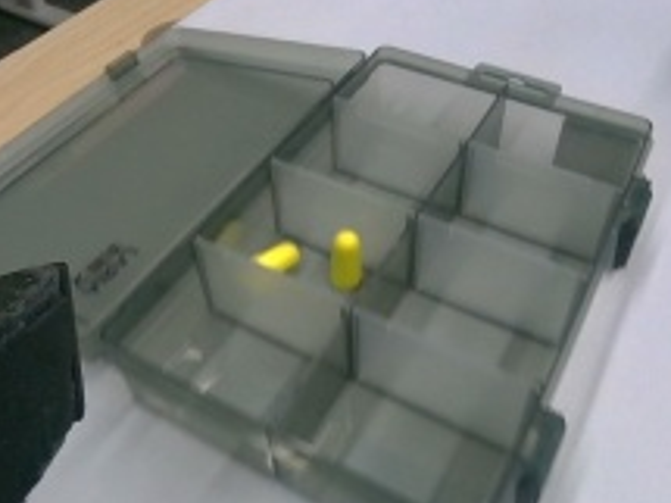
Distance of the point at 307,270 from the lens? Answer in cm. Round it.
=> 28
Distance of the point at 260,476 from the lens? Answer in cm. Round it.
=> 23
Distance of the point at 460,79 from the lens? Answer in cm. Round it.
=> 31
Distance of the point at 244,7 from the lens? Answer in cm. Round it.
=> 44
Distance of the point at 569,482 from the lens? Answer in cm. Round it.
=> 22
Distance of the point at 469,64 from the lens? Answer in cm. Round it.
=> 39
